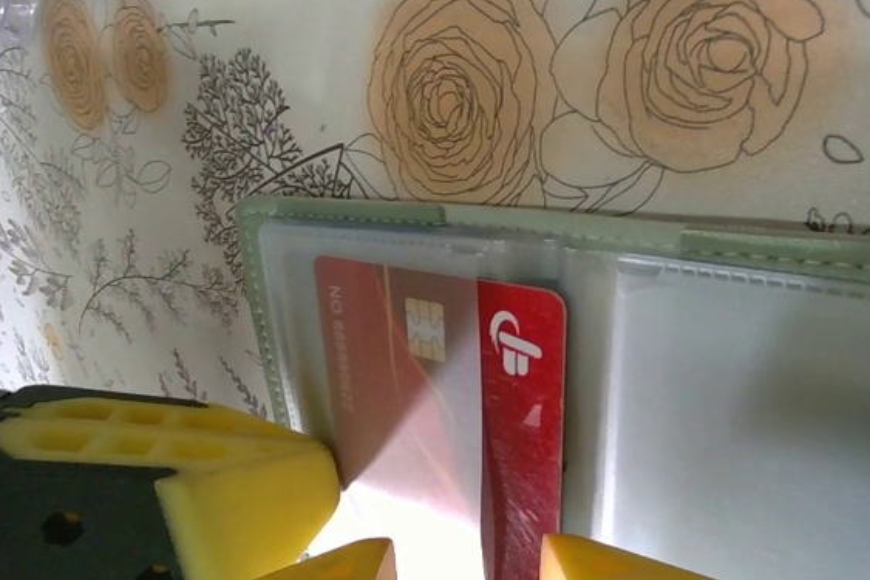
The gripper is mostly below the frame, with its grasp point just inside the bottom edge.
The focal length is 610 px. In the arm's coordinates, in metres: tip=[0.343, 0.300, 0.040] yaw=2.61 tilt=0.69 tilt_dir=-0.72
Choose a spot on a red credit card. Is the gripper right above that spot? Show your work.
Red credit card: at (521, 319)
Where the gripper would land: (531, 511)
Gap right in the image ≈ -0.002 m
Gap up in the image ≈ 0.035 m
Image right, in the arm's axes = (cos(yaw), sin(yaw)) = (cos(2.61), sin(2.61)) = (-0.862, 0.507)
Image up, in the arm's axes = (-sin(yaw), cos(yaw)) = (-0.507, -0.862)
Move = gap right * image right + gap up * image up = -0.002 * (-0.862, 0.507) + 0.035 * (-0.507, -0.862) = (-0.016, -0.031) m
New position = tip + move = (0.343, 0.300) + (-0.016, -0.031) = (0.327, 0.269) m
Distance to move = sqrt((-0.016)^2 + (-0.031)^2) = 0.035 m
Lined up (within 0.02 m)? 0.035 >= 0.02, so no
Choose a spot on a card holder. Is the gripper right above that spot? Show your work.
Card holder: at (757, 432)
Where the gripper would land: (531, 511)
Gap right in the image ≈ 0.032 m
Gap up in the image ≈ 0.024 m
Image right, in the arm's axes = (cos(yaw), sin(yaw)) = (cos(2.61), sin(2.61)) = (-0.862, 0.507)
Image up, in the arm's axes = (-sin(yaw), cos(yaw)) = (-0.507, -0.862)
Move = gap right * image right + gap up * image up = 0.032 * (-0.862, 0.507) + 0.024 * (-0.507, -0.862) = (-0.040, -0.004) m
New position = tip + move = (0.343, 0.300) + (-0.040, -0.004) = (0.303, 0.296) m
Distance to move = sqrt((-0.040)^2 + (-0.004)^2) = 0.040 m
Lined up (within 0.02 m)? 0.040 >= 0.02, so no
